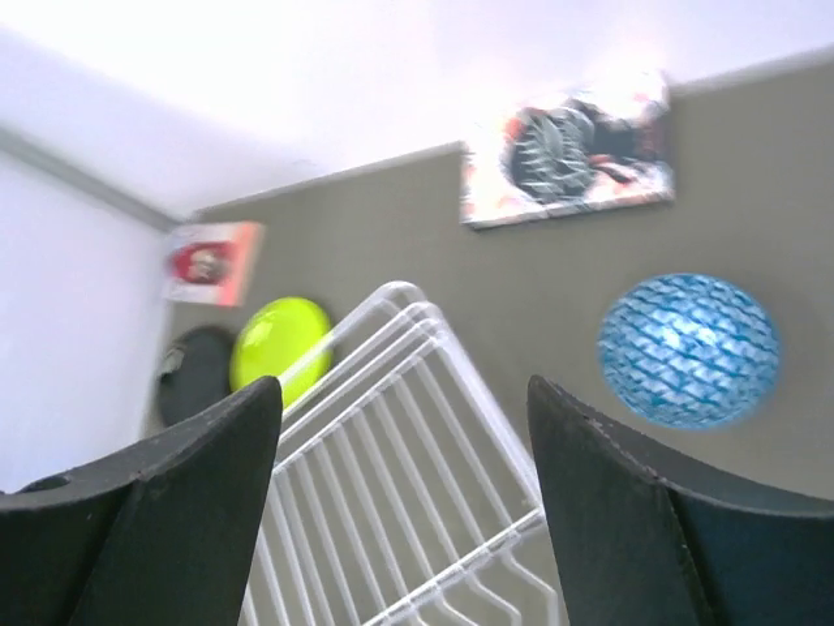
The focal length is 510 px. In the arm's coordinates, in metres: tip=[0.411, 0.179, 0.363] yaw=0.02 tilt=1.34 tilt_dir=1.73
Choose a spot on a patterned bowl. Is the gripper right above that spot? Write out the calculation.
Patterned bowl: at (687, 346)
Going straight down, the gripper lands at: (610, 491)
Error right in the picture: about 0.079 m
Error up in the picture: about 0.083 m
Picture right, in the arm's axes = (cos(yaw), sin(yaw)) = (cos(0.02), sin(0.02)) = (1.000, 0.020)
Picture up, in the arm's axes = (-sin(yaw), cos(yaw)) = (-0.020, 1.000)
Move = error right * picture right + error up * picture up = 0.079 * (1.000, 0.020) + 0.083 * (-0.020, 1.000) = (0.077, 0.085) m
New position = tip + move = (0.411, 0.179) + (0.077, 0.085) = (0.488, 0.264) m
Distance to move = sqrt(0.077^2 + 0.085^2) = 0.115 m
Lined up (within 0.02 m)? 0.115 >= 0.02, so no
